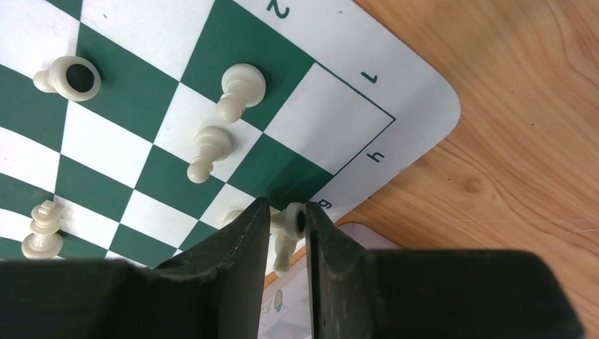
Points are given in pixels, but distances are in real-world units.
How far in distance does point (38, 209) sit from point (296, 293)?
15.2cm

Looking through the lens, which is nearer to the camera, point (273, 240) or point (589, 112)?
point (589, 112)

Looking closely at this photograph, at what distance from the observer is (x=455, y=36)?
97 mm

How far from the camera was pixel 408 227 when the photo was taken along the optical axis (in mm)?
158

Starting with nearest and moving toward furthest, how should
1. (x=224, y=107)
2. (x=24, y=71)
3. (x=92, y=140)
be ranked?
(x=224, y=107) < (x=24, y=71) < (x=92, y=140)

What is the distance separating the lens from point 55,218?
0.174m

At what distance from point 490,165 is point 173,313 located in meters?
0.130

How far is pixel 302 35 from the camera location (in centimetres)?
10.1

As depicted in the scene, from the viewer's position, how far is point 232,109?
0.101m

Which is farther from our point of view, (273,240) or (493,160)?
(273,240)

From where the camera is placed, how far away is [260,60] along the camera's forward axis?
4.25 inches

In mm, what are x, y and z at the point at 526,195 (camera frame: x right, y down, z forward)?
(100, 12, 136)

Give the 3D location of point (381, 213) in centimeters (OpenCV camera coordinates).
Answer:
(4.0, 2.2, 15.3)

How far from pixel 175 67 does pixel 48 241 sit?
15.1cm

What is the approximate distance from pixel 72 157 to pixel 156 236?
0.210ft

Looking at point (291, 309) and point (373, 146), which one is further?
point (291, 309)

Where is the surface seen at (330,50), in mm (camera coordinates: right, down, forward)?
(10, -40, 103)

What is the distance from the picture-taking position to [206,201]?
6.32 inches

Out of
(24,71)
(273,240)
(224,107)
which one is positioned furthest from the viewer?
(273,240)

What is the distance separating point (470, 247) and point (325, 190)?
8.6 cm

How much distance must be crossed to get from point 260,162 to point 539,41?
0.354 feet

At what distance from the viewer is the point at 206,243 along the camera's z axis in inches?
3.57

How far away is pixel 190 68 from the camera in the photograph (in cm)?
11.2
